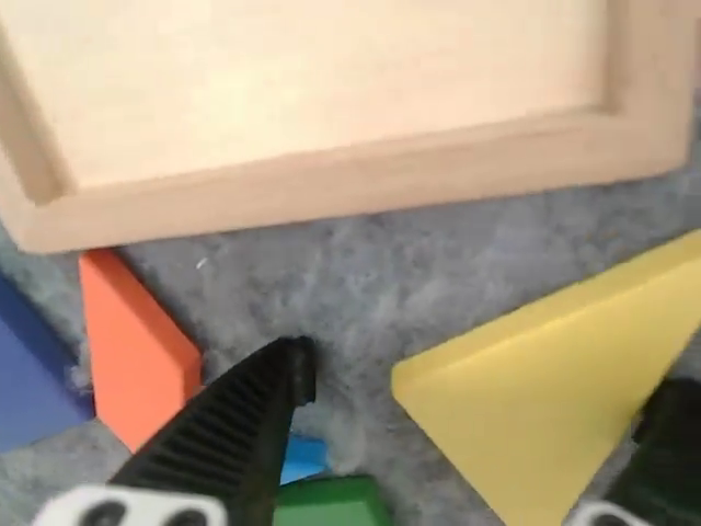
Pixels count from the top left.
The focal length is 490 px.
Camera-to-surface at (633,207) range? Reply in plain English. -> 8.8 centimeters, roughly.
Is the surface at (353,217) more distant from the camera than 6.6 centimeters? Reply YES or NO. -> YES
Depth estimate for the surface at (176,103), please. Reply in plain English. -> Looks like 9.1 centimeters.
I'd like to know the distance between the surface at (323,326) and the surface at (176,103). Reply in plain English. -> Best guess: 5.4 centimeters.
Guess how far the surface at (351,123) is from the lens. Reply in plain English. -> Looks like 8.7 centimeters.
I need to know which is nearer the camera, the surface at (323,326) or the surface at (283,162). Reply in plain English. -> Looks like the surface at (283,162).
